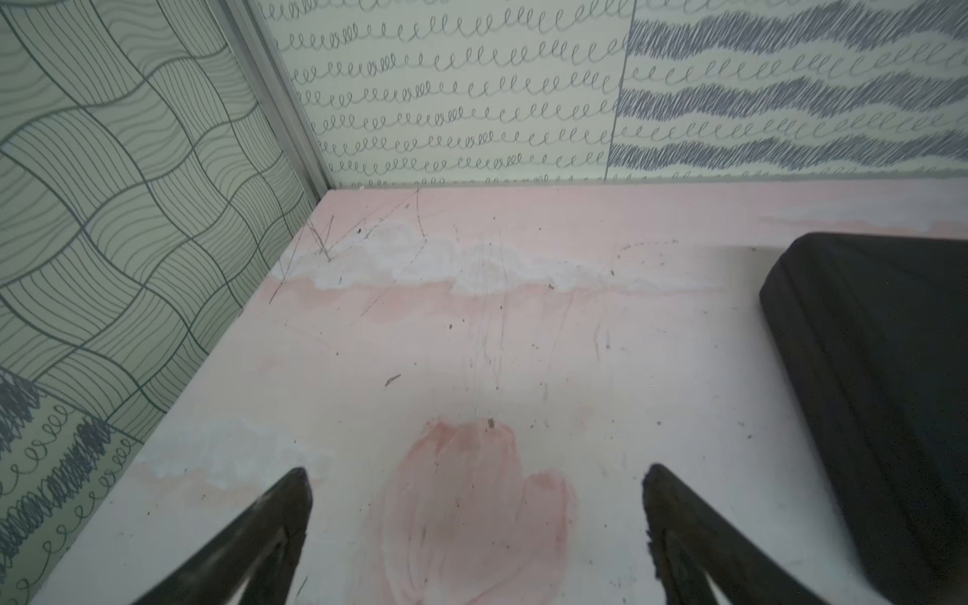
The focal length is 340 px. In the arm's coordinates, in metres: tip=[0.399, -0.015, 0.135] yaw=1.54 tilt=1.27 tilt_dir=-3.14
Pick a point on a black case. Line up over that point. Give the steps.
Black case: at (862, 299)
Spot straight below the gripper: (502, 571)
Gap right in the picture ~ 0.205 m
Gap up in the picture ~ 0.096 m
Picture right, in the arm's axes = (cos(yaw), sin(yaw)) = (cos(1.54), sin(1.54)) = (0.031, 1.000)
Picture up, in the arm's axes = (-sin(yaw), cos(yaw)) = (-1.000, 0.031)
Move = gap right * picture right + gap up * picture up = 0.205 * (0.031, 1.000) + 0.096 * (-1.000, 0.031) = (-0.090, 0.208) m
Target = tip + move = (0.399, -0.015) + (-0.090, 0.208) = (0.309, 0.193) m
Length of the move = sqrt((-0.090)**2 + 0.208**2) = 0.227 m
Lined up to begin with (within 0.02 m)? 0.227 >= 0.02, so no
